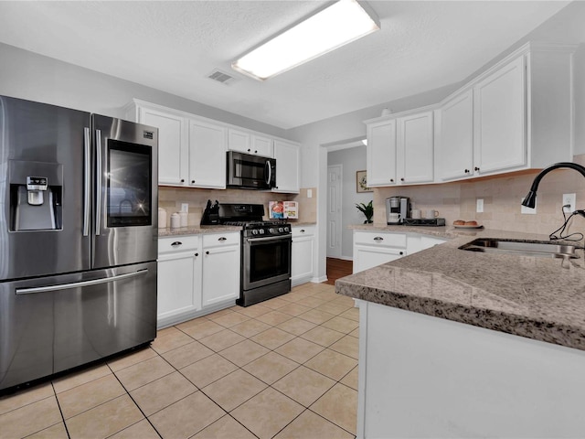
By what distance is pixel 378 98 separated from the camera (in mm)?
3334

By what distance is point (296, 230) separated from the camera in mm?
3895

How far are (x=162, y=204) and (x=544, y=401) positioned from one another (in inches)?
129

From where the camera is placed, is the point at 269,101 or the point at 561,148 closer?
the point at 561,148

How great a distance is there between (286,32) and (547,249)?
2.19 m

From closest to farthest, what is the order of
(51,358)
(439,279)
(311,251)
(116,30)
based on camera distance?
(439,279) → (51,358) → (116,30) → (311,251)

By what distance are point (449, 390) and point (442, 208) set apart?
2.93m

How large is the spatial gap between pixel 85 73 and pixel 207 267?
7.01 ft

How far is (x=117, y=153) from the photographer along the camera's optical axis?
2070mm

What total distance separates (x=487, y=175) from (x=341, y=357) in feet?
6.11

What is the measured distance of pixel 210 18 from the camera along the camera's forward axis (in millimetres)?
1950

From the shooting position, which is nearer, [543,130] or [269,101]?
[543,130]

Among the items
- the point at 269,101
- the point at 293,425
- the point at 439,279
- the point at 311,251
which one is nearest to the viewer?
the point at 439,279

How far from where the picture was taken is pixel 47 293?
5.72 ft

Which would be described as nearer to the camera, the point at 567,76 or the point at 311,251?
the point at 567,76

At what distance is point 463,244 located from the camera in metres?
1.43

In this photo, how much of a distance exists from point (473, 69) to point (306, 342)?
295 cm

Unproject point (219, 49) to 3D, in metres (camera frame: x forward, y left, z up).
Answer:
(2.32, 0.60, 1.40)

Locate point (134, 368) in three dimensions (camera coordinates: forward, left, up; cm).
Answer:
(195, 110, -103)

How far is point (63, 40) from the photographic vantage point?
221 centimetres

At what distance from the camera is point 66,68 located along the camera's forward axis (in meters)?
2.51

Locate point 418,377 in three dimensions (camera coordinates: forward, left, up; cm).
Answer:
(58, -26, -32)

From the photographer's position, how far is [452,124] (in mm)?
2648
